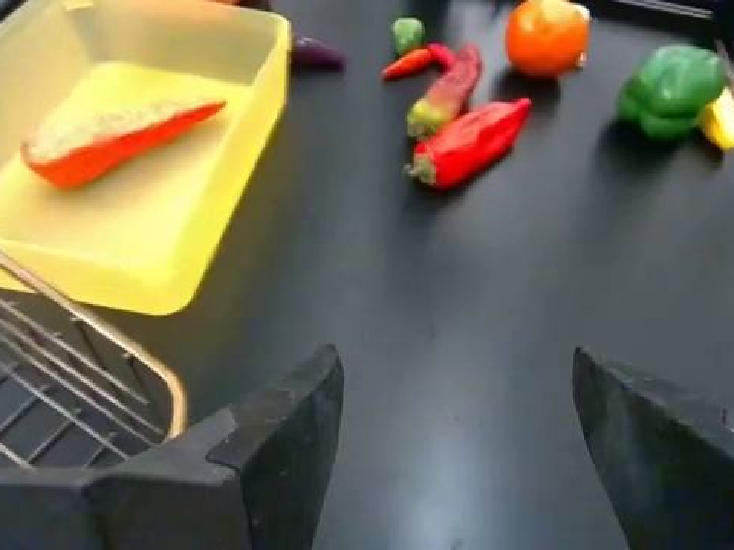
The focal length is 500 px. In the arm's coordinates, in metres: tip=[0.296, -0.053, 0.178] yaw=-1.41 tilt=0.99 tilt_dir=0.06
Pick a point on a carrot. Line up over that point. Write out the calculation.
Carrot: pixel (113, 129)
Going straight down, the gripper lands at: (385, 523)
Offset right in the picture ~ -0.207 m
Offset up in the picture ~ 0.246 m
Picture right, in the arm's axes = (cos(yaw), sin(yaw)) = (cos(-1.41), sin(-1.41)) = (0.160, -0.987)
Picture up, in the arm's axes = (-sin(yaw), cos(yaw)) = (0.987, 0.160)
Move = offset right * picture right + offset up * picture up = -0.207 * (0.160, -0.987) + 0.246 * (0.987, 0.160) = (0.210, 0.244) m
New position = tip + move = (0.296, -0.053) + (0.210, 0.244) = (0.506, 0.191) m
Length of the move = sqrt(0.210**2 + 0.244**2) = 0.322 m
Lined up to begin with (within 0.02 m)? 0.322 >= 0.02, so no
